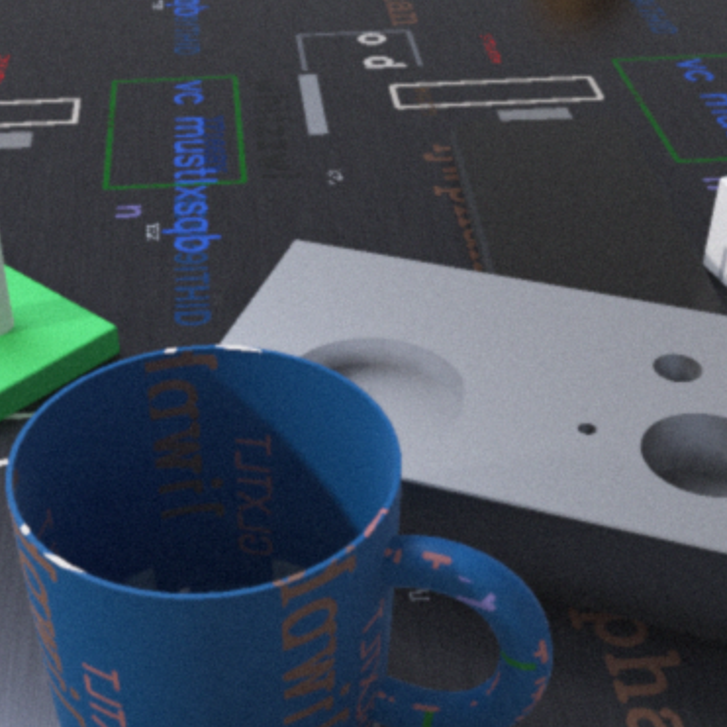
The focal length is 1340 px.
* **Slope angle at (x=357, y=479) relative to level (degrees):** 89°
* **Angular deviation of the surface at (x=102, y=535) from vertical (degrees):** 2°
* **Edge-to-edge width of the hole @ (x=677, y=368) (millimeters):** 13 millimeters
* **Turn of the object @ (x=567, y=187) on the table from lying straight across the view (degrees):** 86°
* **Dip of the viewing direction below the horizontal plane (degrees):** 35°
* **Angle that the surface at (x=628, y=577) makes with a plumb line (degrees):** 0°
